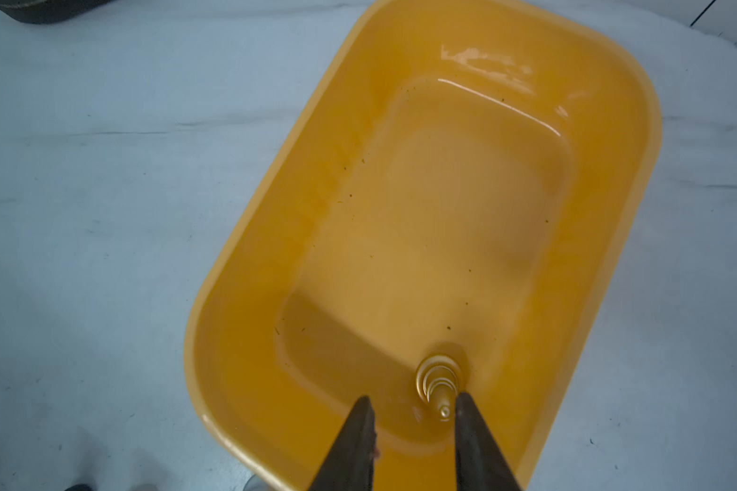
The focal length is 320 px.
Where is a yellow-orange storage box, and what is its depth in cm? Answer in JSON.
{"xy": [264, 224], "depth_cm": 16.8}
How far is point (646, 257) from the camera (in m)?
0.206
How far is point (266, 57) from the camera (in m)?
0.257
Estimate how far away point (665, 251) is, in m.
0.206
